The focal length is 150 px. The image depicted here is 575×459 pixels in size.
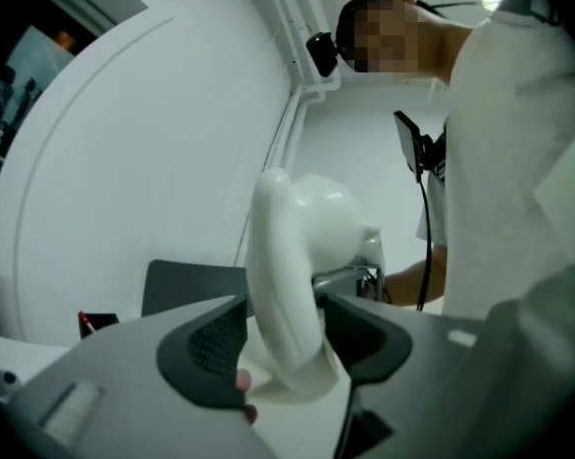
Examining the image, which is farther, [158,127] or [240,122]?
[240,122]

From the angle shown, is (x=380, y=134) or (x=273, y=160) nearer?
(x=273, y=160)

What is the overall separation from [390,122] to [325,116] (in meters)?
0.70

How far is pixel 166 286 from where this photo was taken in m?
0.31

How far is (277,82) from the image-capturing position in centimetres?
92.2

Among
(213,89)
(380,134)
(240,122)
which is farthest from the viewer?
(380,134)

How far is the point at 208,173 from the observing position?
0.63 m

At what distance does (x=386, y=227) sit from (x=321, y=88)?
1.40 metres

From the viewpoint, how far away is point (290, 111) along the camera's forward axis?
1079 mm

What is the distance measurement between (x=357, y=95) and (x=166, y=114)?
6.763ft

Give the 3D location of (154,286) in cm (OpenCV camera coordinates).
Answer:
(-31.2, 14.1, 27.9)

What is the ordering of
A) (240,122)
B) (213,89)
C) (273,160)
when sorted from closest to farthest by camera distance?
(213,89) → (240,122) → (273,160)

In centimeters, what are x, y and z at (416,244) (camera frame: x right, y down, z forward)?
(93.8, 12.0, 92.5)

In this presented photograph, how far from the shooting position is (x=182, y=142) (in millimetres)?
473

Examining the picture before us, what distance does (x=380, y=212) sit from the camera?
41.10 inches

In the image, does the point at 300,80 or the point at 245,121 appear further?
the point at 300,80

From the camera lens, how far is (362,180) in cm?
113.5

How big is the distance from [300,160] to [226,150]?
809 mm

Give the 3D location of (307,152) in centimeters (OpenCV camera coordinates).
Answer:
(19.6, -73.0, 133.1)

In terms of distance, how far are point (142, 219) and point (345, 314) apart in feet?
2.05

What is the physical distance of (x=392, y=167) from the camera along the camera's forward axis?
1092mm

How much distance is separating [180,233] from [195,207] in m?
0.13

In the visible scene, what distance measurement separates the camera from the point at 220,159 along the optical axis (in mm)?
665
